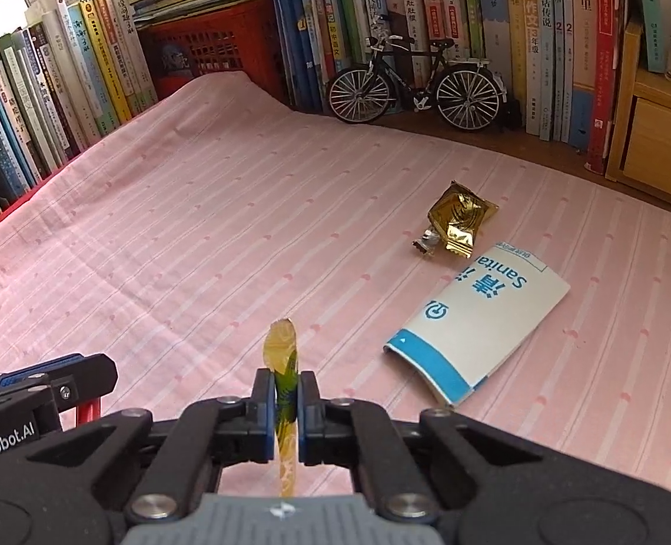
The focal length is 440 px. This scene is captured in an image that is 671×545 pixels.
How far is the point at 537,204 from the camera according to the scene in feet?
1.005

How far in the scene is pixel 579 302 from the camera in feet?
0.784

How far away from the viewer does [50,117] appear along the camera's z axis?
17.18 inches

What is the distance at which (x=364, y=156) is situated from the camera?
386 millimetres

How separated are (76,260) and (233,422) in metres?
0.337

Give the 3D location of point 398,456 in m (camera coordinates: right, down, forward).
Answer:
(0.012, 0.032, 0.073)

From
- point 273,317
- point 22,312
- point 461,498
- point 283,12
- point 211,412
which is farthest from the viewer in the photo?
point 283,12

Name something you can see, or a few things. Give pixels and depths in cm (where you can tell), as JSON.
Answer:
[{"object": "yellow-green wrapper", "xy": [282, 370]}, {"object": "pink cloth", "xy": [170, 228], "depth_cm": 35.5}]

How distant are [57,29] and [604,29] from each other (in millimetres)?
586

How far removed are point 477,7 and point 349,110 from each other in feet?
0.553

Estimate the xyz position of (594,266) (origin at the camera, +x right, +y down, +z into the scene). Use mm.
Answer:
(173, -4, 256)

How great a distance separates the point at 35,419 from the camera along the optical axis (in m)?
0.101

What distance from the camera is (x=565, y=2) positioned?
0.901ft

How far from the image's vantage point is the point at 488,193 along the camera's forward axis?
32.4 cm

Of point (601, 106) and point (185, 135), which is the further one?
point (185, 135)

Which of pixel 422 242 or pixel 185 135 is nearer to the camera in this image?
pixel 422 242

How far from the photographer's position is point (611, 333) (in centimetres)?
21.9

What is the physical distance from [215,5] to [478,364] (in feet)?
1.462
